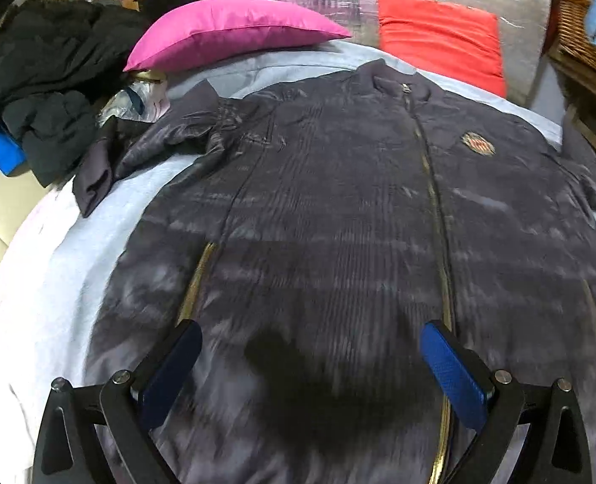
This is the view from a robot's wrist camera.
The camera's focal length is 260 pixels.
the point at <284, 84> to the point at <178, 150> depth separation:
9cm.
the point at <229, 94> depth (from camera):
41cm.
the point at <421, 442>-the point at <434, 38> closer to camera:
The point at <421, 442>.
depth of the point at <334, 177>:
22cm.
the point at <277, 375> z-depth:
12cm.
